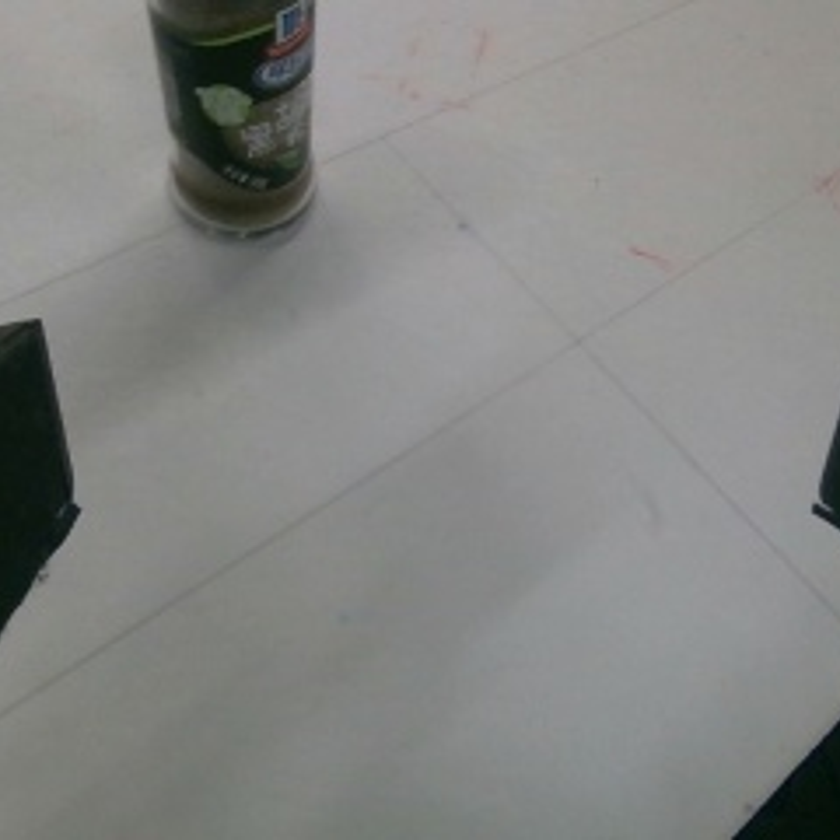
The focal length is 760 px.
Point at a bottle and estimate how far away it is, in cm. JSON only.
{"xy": [236, 43], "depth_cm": 16.1}
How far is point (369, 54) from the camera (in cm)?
25.8
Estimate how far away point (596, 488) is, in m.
0.19
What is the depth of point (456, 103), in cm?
25.1
